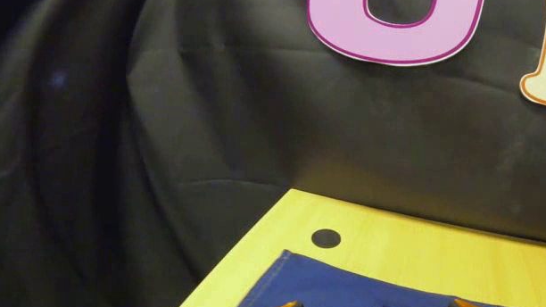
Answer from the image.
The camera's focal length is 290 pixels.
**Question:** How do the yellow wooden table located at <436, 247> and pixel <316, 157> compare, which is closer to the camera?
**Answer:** The yellow wooden table located at <436, 247> is nearer.

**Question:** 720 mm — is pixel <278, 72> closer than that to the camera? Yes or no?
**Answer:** yes

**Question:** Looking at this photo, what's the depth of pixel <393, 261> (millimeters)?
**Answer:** It's about 416 mm away.

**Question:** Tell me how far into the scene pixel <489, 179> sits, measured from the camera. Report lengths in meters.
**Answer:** Its depth is about 0.380 m.

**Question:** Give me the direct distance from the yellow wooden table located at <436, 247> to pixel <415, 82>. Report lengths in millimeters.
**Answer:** I'd say 338 mm.

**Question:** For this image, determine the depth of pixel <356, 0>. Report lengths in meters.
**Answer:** It's 0.378 m away.

